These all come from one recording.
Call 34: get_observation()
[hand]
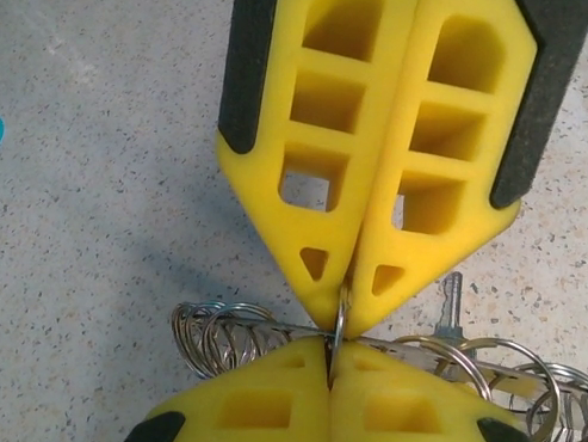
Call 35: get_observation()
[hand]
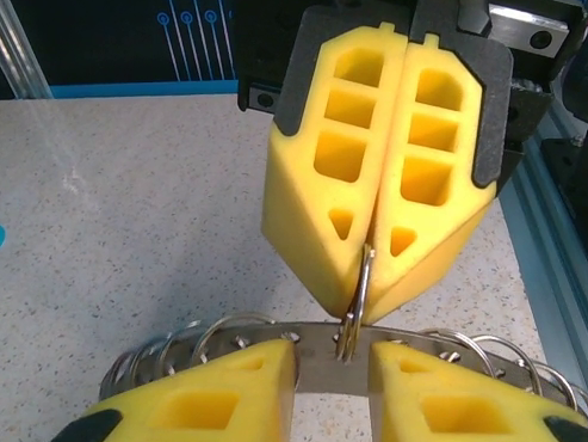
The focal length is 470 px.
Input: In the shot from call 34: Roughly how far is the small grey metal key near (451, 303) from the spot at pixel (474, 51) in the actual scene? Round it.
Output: roughly 7 inches
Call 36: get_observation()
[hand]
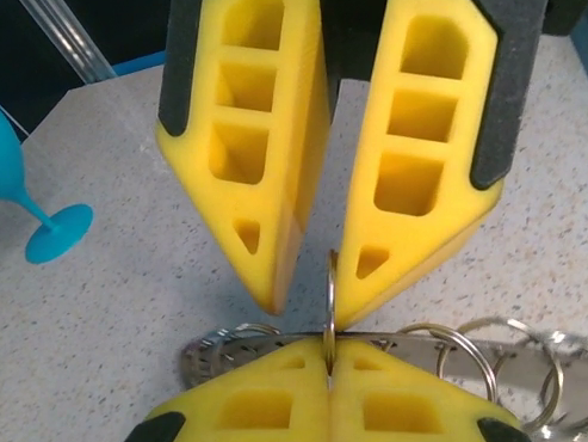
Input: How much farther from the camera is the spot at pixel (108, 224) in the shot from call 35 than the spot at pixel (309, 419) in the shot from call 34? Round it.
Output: 15 inches
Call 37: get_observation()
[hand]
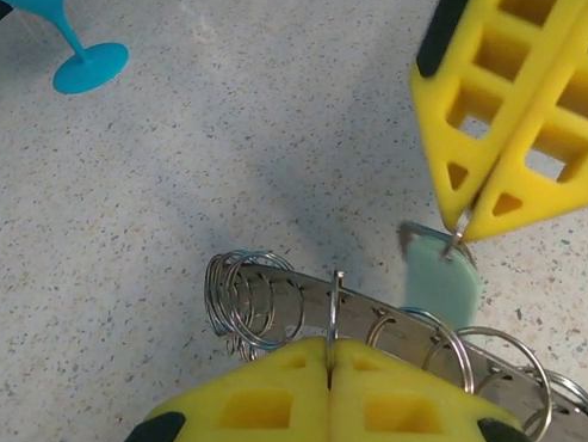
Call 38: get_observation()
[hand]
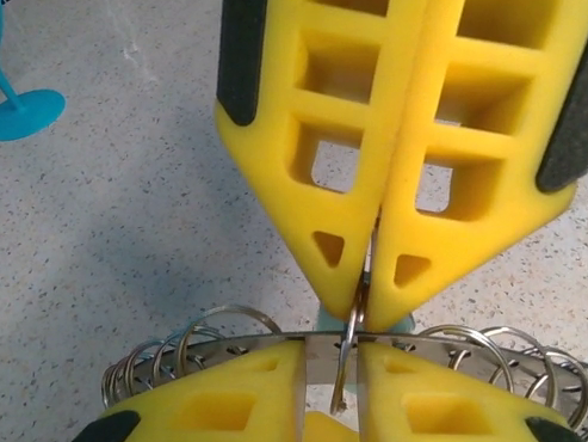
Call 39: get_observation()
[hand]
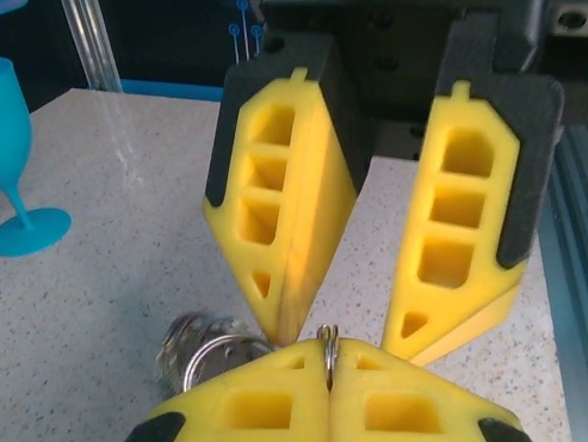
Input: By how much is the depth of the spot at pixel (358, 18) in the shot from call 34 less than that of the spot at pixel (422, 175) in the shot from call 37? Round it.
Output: 8 inches
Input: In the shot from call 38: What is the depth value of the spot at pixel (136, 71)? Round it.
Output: roughly 19 inches
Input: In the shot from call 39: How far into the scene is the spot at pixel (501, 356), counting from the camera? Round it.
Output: roughly 13 inches
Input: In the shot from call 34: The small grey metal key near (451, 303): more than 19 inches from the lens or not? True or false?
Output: false
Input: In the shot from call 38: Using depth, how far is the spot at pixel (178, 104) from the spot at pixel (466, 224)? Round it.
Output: roughly 16 inches
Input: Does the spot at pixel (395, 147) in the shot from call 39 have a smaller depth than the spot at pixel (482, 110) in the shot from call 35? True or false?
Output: false
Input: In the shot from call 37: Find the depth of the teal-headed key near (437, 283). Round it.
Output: roughly 5 inches
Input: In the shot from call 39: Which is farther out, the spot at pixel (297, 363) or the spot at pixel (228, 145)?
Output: the spot at pixel (228, 145)
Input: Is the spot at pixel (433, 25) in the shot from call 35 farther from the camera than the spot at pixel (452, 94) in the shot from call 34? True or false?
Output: true
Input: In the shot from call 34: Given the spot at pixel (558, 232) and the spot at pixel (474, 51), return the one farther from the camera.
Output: the spot at pixel (558, 232)
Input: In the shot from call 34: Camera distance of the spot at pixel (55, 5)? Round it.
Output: roughly 19 inches
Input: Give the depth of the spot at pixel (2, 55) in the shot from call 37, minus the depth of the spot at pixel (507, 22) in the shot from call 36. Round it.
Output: 17 inches
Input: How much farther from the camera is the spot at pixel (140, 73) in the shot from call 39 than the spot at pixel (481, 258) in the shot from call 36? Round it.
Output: 21 inches
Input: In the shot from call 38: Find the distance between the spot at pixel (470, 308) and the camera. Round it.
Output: roughly 10 inches
